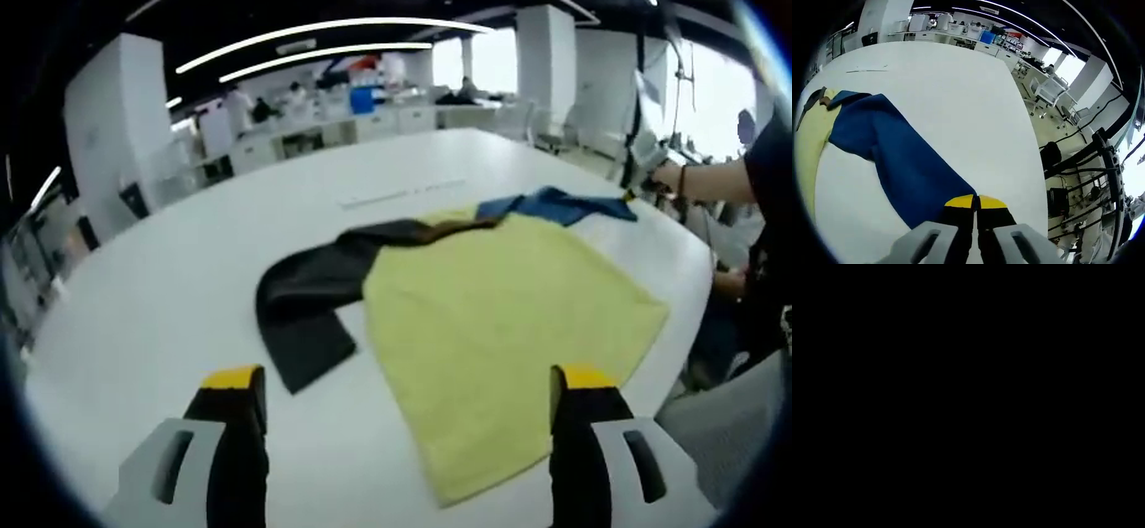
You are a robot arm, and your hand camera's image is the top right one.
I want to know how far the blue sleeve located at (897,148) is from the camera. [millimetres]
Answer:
~131 millimetres
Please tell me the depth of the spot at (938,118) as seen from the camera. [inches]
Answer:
~7.7 inches
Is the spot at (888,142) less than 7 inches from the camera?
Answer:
Yes
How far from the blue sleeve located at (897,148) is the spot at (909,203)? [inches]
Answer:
~2.9 inches
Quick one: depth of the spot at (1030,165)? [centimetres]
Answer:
~20.4 centimetres
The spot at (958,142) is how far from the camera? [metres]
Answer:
~0.182 metres
